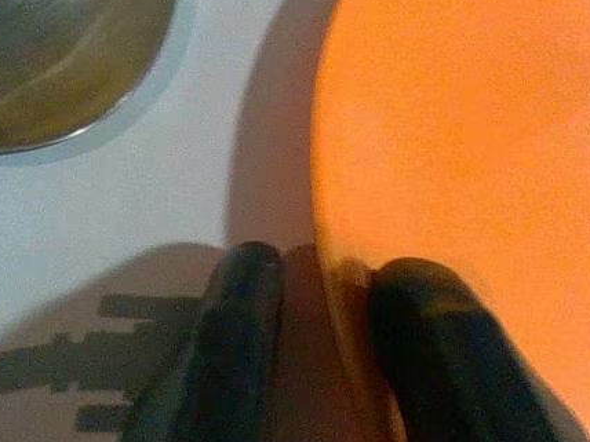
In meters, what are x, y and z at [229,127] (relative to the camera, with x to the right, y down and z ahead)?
(-0.013, -0.019, 0.113)

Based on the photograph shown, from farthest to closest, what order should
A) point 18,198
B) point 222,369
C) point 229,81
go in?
1. point 229,81
2. point 18,198
3. point 222,369

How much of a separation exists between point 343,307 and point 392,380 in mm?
14

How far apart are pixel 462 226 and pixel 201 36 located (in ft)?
0.229

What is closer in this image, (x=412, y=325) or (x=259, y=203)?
(x=412, y=325)

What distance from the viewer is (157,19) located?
0.357 ft

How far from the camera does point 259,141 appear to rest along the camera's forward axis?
115 millimetres

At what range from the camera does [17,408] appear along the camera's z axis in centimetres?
8.2

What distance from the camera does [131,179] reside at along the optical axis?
0.332ft

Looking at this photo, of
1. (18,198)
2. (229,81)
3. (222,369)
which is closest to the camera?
(222,369)

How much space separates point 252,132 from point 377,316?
4.8cm

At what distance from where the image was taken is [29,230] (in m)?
0.092

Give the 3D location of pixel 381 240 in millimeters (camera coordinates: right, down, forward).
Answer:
(16, 4, 105)

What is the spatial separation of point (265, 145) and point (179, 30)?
29mm

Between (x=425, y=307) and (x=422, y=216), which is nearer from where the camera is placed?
(x=425, y=307)

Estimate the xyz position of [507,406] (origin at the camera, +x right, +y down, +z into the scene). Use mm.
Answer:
(24, 21, 62)

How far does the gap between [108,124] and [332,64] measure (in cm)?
4.4

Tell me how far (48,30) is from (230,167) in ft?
0.137

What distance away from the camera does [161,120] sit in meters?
0.107

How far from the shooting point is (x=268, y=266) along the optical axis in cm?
8.4

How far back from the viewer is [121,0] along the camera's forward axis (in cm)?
10.9

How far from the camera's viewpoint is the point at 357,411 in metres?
0.087

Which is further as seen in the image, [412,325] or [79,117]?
[79,117]
